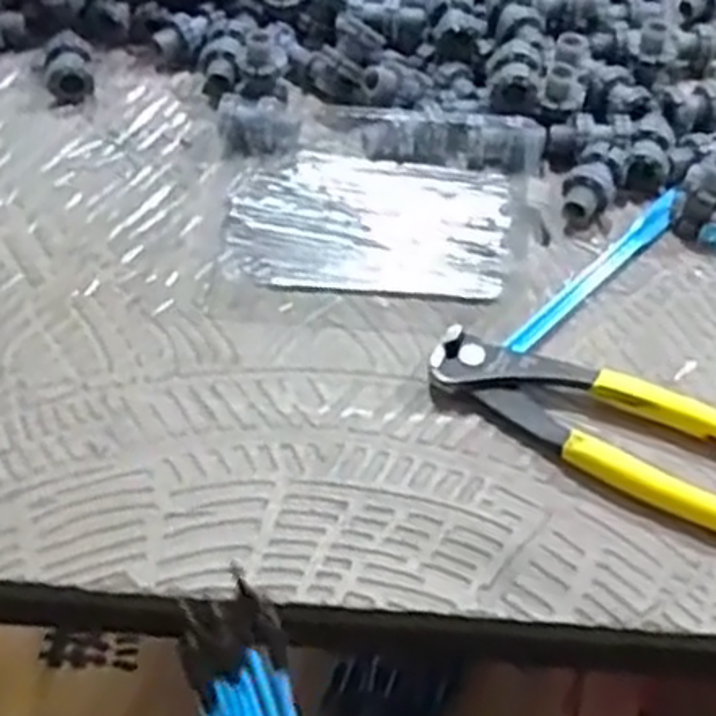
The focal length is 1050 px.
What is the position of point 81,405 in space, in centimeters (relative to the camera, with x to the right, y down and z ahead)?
(-10.7, 1.8, 41.5)

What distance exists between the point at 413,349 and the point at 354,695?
47.8cm

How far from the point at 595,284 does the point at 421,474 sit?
4.86 inches

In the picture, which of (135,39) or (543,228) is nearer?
(543,228)

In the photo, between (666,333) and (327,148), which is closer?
(666,333)

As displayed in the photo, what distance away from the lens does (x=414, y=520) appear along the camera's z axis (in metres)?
0.385

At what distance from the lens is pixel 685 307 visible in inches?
17.48

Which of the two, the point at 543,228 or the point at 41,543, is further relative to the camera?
the point at 543,228

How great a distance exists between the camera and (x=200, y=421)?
40.8 centimetres

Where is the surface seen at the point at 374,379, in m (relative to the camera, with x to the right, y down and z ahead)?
(0.007, 0.008, 0.422)

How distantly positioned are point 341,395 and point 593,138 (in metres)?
0.176

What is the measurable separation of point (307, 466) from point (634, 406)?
128 mm

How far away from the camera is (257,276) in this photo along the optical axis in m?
0.451

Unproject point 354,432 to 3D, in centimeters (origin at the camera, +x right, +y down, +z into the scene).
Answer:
(-0.1, 2.9, 40.9)

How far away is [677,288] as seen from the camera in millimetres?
450

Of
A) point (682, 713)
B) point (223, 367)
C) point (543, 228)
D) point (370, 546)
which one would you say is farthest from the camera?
point (682, 713)

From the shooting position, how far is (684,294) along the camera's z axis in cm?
44.9

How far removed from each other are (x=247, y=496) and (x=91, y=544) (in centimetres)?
5.7

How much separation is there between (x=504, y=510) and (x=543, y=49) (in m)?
0.237

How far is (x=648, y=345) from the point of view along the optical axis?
0.432m

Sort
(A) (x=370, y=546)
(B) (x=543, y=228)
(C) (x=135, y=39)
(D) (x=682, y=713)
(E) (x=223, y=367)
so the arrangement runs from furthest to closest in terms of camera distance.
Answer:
(D) (x=682, y=713) > (C) (x=135, y=39) > (B) (x=543, y=228) > (E) (x=223, y=367) > (A) (x=370, y=546)

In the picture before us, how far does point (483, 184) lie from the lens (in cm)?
48.3

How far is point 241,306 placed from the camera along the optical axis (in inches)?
17.49
